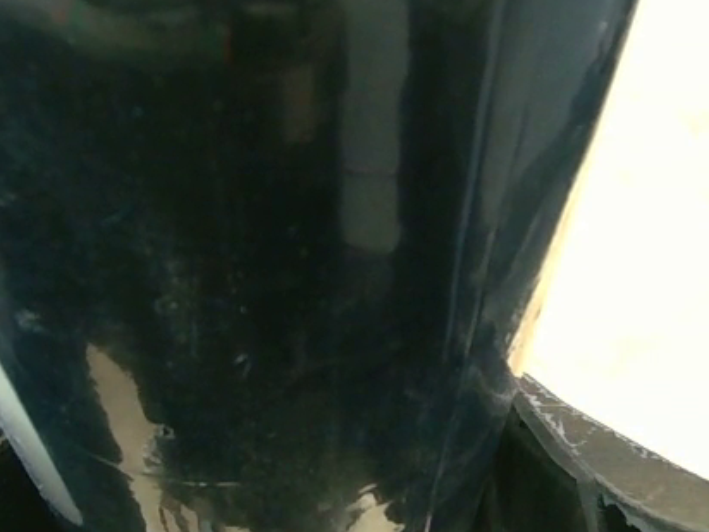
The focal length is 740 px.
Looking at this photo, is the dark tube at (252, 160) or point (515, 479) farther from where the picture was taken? point (515, 479)
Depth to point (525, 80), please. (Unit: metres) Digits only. 0.049
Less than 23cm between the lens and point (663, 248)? No
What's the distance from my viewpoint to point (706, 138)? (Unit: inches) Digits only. 17.8
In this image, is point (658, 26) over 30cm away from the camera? Yes
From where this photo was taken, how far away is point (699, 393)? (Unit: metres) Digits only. 0.361
